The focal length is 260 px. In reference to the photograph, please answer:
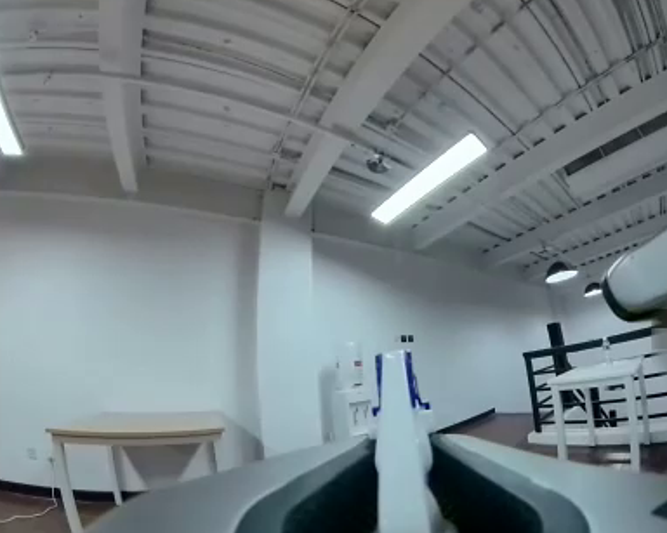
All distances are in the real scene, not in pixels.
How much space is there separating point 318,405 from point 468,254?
12.341ft

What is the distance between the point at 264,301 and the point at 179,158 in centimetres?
182.2

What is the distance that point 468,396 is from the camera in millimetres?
3221

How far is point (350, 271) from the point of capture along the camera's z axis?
3.317m

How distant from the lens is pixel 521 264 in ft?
16.227

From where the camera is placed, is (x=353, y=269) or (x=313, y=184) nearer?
(x=313, y=184)

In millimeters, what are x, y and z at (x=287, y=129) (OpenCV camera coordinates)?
(-488, -1341, 2554)

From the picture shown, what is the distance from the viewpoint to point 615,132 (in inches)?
62.18

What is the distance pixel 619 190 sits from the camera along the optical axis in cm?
260.7

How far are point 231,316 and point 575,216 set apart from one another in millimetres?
5257

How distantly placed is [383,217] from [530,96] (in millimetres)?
1986

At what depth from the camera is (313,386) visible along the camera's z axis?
2483mm

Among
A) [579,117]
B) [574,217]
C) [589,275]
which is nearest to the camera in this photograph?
[579,117]

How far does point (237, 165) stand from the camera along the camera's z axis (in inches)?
116.48

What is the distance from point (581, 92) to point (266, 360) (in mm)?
4115

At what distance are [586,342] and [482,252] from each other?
3004 mm

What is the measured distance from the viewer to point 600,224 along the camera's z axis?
332.8cm

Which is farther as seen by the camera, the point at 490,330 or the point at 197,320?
the point at 490,330

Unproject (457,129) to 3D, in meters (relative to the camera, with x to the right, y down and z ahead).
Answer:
(1.210, -1.491, 2.429)

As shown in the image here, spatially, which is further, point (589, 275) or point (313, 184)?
point (589, 275)

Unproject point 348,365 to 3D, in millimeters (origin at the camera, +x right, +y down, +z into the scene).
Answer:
(123, 1001, 2552)

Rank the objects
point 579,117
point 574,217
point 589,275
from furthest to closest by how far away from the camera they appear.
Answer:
1. point 589,275
2. point 574,217
3. point 579,117

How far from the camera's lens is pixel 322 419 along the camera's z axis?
2.481m
